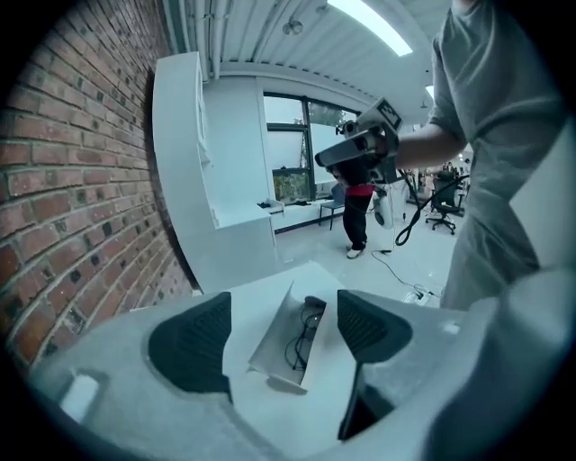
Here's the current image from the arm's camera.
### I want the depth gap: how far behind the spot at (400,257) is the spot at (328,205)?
0.86 metres

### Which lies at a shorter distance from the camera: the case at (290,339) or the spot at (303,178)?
The case at (290,339)

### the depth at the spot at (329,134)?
2.52 metres

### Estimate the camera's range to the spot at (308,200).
2.83 metres

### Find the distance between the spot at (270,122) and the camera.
1.99 metres

